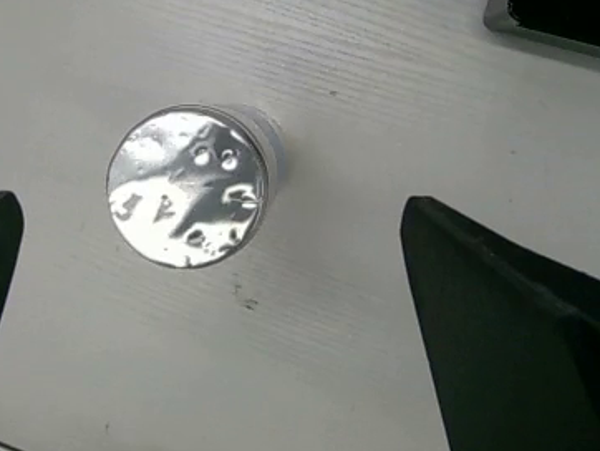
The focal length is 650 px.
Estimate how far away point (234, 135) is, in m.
0.23
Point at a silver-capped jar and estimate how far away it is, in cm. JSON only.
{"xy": [196, 173], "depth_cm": 22.4}
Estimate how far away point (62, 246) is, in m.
0.39
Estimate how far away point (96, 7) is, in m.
0.38
